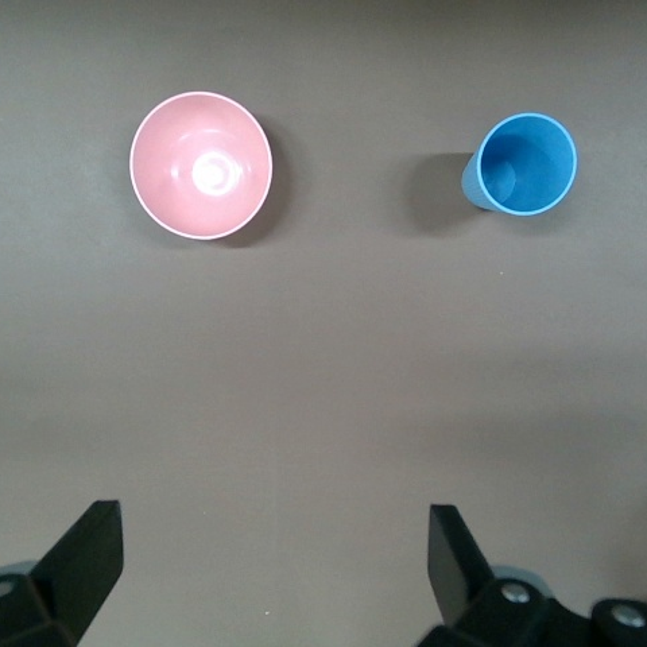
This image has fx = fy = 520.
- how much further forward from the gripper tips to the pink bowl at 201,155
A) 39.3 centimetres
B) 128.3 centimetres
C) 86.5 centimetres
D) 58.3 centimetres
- A
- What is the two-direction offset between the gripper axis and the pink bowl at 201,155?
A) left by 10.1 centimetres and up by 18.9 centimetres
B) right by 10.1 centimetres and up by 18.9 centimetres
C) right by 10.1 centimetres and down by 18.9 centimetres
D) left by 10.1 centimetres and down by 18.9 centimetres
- A
